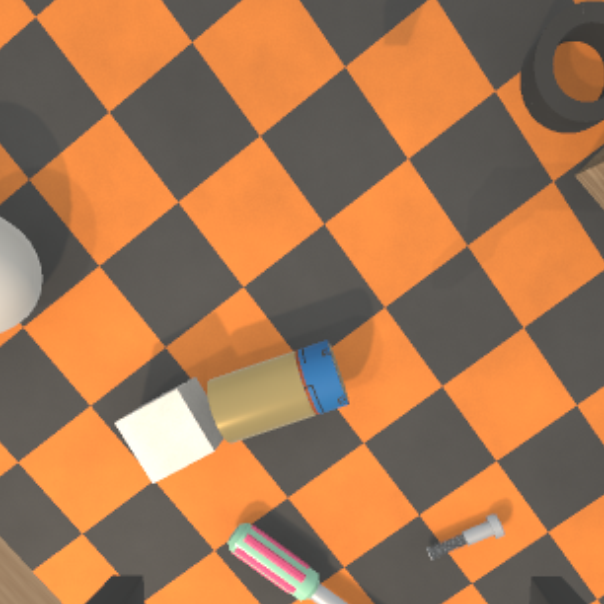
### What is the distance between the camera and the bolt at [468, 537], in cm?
26.7 centimetres

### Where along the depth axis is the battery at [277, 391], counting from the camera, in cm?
24.8 centimetres

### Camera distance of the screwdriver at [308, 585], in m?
0.267 metres

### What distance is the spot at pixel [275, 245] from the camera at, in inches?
11.0 inches

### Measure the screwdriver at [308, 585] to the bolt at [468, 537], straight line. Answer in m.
0.087 metres

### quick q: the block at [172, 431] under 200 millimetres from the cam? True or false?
false

